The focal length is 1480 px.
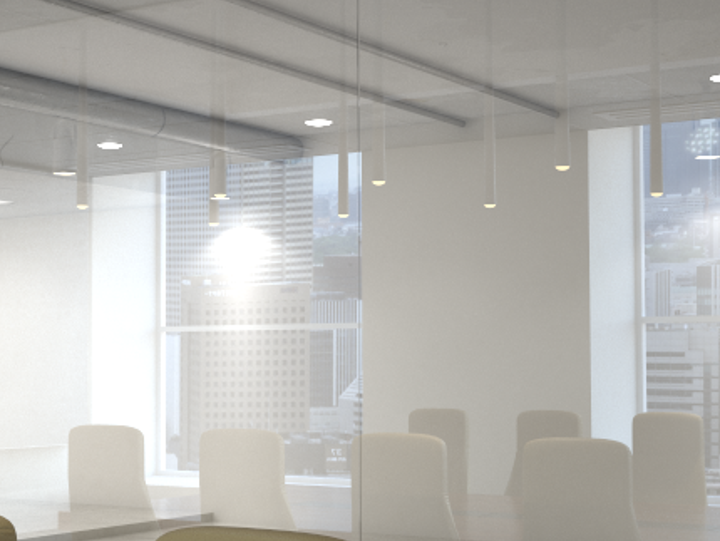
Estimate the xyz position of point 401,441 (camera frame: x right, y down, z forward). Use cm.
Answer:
(12, 50, 436)

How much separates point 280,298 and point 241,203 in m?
0.34

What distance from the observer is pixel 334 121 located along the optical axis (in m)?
4.54

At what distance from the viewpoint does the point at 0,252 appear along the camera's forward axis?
5.21 metres

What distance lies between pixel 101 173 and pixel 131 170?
13 cm

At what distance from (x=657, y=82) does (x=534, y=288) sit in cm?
64

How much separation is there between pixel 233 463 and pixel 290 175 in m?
0.92

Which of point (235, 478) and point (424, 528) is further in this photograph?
point (235, 478)

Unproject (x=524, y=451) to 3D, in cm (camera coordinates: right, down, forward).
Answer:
(46, 50, 417)

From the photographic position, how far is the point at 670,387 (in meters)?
3.98

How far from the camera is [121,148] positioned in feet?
16.3

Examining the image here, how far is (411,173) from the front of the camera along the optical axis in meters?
4.40

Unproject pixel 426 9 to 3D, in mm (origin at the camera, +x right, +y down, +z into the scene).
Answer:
(192, -766, 4403)

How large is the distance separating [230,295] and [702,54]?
1.62m

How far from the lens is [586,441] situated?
4080 millimetres

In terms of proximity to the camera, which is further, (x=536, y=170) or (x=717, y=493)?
(x=536, y=170)

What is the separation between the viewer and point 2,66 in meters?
5.25

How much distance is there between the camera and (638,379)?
4020mm

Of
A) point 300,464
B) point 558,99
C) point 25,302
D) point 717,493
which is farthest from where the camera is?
point 25,302

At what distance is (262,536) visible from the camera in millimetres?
2495

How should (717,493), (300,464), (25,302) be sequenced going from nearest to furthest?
(717,493) → (300,464) → (25,302)

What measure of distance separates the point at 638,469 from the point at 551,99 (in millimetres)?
1042
